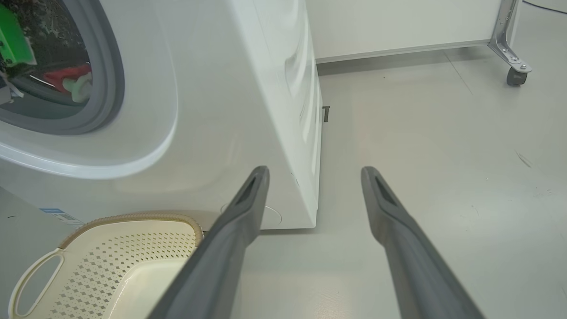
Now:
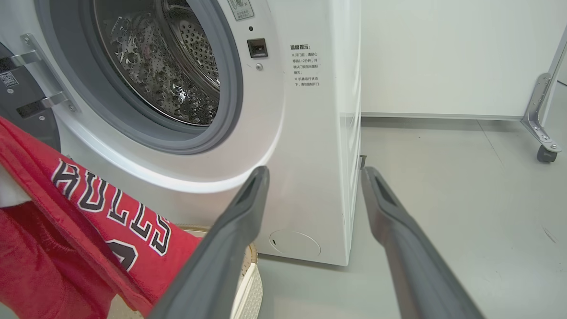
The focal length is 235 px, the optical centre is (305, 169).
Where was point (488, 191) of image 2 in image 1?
[459, 125]
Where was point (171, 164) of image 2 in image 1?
[72, 149]
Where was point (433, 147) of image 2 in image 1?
[398, 86]
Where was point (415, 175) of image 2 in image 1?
[382, 120]
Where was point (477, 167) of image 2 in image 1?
[445, 101]
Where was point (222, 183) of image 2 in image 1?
[139, 163]
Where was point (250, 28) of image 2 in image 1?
out of view
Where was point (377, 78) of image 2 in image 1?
[329, 13]
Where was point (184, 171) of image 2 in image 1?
[90, 154]
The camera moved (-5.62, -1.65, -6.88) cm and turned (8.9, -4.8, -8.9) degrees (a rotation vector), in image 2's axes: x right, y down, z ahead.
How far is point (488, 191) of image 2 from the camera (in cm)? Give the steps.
Match in image 1: (459, 125)
Lens distortion: small
Without the rotation = (459, 125) rotated by (-8.9, 4.8, 8.9) degrees = (490, 187)
Parallax in y = 187 - 191 = -4 px, too small to triangulate
Depth by eye: about 60.6 cm
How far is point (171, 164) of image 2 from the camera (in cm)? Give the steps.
Match in image 1: (72, 149)
Lens distortion: too large to triangulate
Depth by eye: about 41.7 cm
